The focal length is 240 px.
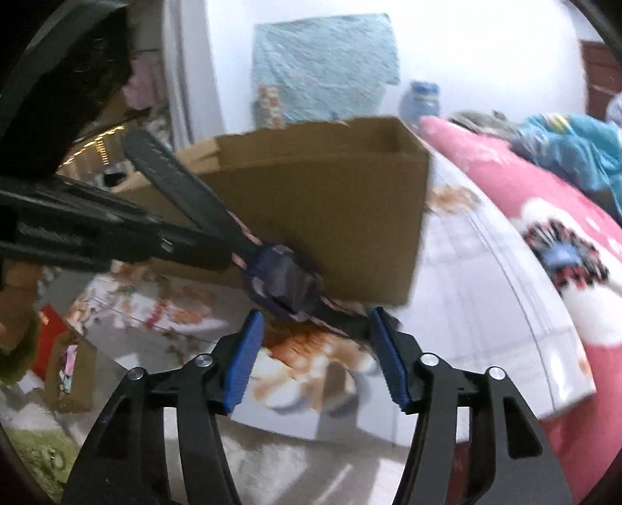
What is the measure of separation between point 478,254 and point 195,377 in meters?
0.229

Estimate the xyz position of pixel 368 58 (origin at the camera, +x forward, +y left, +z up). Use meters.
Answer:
(1.482, -0.426, 1.680)

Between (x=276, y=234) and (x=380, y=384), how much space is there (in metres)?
0.107

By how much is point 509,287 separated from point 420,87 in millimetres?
1963

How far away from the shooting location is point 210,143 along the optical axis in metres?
0.313

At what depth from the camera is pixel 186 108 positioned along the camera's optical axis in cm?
142.2

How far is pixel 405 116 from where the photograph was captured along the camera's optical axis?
1748 mm

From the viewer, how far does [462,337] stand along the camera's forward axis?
134 millimetres

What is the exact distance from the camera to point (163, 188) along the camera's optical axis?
0.271 ft

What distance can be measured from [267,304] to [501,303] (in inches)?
6.51

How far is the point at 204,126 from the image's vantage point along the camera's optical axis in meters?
1.546

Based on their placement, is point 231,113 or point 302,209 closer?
point 302,209

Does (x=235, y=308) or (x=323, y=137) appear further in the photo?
(x=323, y=137)

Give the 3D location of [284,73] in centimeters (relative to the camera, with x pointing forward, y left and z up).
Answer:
(169.1, 30.3, 165.6)

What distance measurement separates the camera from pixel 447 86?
144.8 cm

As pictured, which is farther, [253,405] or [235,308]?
[235,308]

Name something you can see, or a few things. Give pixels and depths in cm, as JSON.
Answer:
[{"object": "watch", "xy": [282, 282], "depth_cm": 11.3}]

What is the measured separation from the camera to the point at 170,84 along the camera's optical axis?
1.242m
